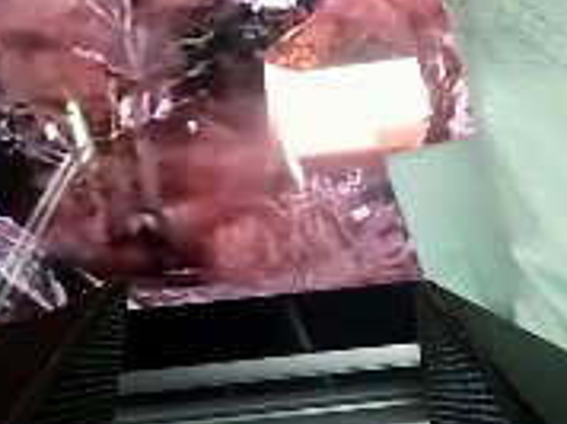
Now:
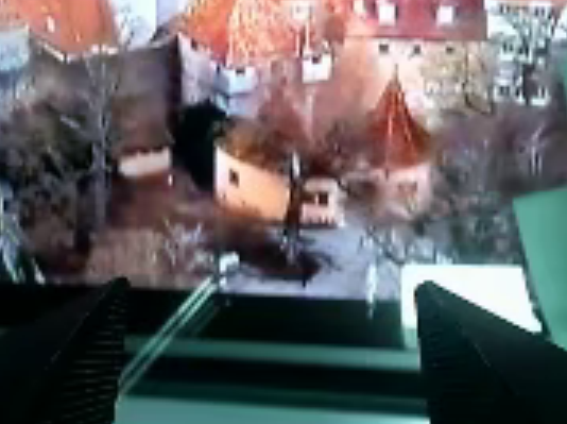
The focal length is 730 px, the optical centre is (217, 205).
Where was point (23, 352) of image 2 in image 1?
on the gripper
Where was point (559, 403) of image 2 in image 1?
on the gripper
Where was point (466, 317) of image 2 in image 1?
on the gripper
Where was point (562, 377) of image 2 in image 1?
on the gripper
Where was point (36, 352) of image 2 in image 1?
on the gripper
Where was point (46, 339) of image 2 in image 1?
on the gripper
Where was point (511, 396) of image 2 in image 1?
on the gripper
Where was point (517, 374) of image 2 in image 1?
on the gripper
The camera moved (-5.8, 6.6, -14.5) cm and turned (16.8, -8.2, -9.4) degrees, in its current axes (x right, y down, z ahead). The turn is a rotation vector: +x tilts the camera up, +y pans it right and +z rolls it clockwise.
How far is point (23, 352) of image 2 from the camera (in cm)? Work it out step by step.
Same point in image 1: it moves with the camera, so can't triangulate
Estimated depth: about 13.5 cm
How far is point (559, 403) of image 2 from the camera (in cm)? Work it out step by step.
Same point in image 1: it moves with the camera, so can't triangulate
Estimated depth: about 11.7 cm
